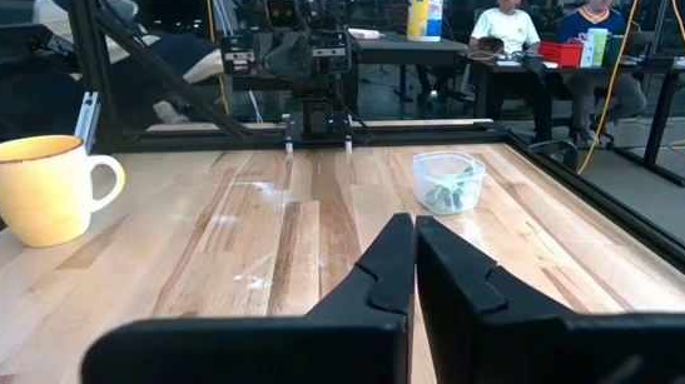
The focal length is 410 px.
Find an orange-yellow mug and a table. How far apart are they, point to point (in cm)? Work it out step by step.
Orange-yellow mug: pixel (41, 188), depth ≈ 40.7 cm
Table: pixel (411, 46), depth ≈ 118.6 cm
Difference across the image ≈ 56.6 cm
Depth difference = 118.6 − 40.7 = 77.9 cm
Straight-line distance = √(difference across the image² + depth difference²) = √(56.6² + 77.9²) = 96.3 cm
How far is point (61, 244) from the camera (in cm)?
43.9
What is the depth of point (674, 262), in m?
0.42
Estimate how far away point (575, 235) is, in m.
0.48
